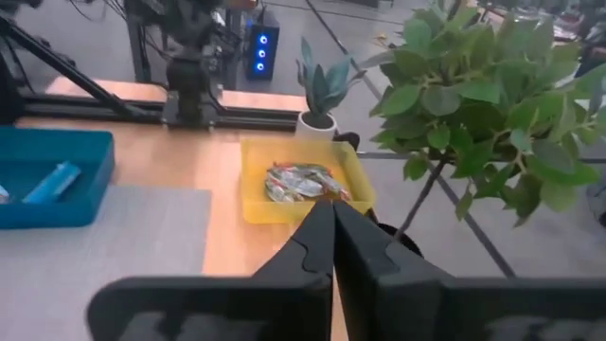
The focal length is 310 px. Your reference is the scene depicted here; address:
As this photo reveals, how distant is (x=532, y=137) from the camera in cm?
23.4

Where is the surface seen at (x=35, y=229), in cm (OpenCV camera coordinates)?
(-42.2, 9.6, 47.6)

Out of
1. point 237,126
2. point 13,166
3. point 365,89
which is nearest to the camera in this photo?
point 13,166

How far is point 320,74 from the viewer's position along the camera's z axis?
66.1 cm

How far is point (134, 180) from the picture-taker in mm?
590

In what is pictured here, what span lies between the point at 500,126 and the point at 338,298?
0.359m

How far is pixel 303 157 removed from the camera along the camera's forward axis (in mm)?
720

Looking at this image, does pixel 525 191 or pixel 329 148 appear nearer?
pixel 525 191

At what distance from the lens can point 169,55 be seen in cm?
60.8

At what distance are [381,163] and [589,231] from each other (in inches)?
60.08

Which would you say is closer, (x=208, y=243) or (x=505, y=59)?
(x=505, y=59)

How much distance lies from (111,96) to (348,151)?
55.5 cm

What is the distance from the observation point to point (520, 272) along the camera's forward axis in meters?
1.719

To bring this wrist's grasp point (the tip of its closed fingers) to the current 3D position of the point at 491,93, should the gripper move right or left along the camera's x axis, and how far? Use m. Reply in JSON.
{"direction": "right", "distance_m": 0.123}

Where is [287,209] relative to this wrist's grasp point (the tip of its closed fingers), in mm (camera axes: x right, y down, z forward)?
(-37, 55, 443)

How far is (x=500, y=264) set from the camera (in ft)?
5.676

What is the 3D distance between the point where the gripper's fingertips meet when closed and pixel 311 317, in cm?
7.6

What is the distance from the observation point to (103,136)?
0.580 meters

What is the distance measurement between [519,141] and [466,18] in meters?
0.115

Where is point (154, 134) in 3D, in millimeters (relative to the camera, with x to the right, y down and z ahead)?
(-340, -79, 702)

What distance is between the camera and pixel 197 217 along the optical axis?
552 mm

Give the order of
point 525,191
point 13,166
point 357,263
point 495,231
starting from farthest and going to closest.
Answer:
point 495,231, point 13,166, point 525,191, point 357,263

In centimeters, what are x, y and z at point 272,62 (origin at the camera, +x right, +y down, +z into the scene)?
(-27.2, -98.8, 280.1)

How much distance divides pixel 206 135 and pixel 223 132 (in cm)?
4.5

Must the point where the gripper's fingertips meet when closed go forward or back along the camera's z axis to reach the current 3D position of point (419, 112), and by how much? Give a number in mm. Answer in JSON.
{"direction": "forward", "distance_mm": 151}

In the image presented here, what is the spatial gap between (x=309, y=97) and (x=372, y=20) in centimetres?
495.3

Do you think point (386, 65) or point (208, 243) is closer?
point (386, 65)
